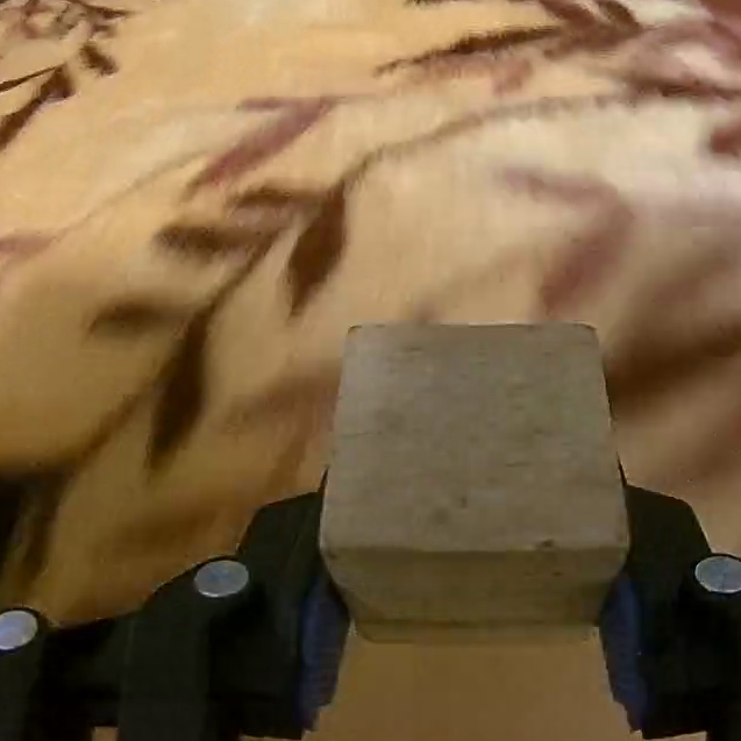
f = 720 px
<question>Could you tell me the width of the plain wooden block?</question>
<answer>Approx. 3.8 centimetres.</answer>
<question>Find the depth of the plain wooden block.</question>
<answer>Approx. 8.5 centimetres.</answer>
